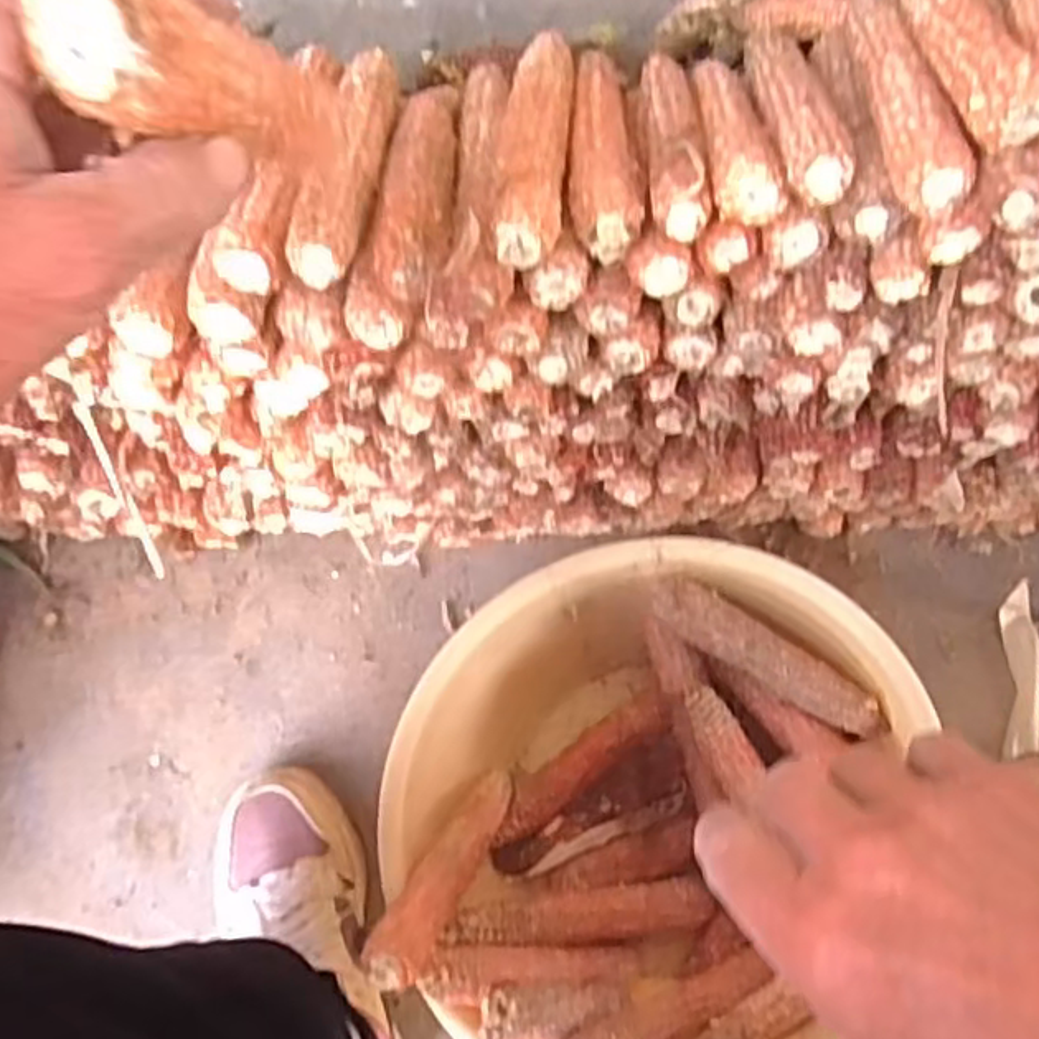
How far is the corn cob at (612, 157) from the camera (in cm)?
46.0
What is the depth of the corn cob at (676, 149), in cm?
45.8
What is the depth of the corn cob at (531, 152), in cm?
44.7
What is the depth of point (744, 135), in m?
0.44
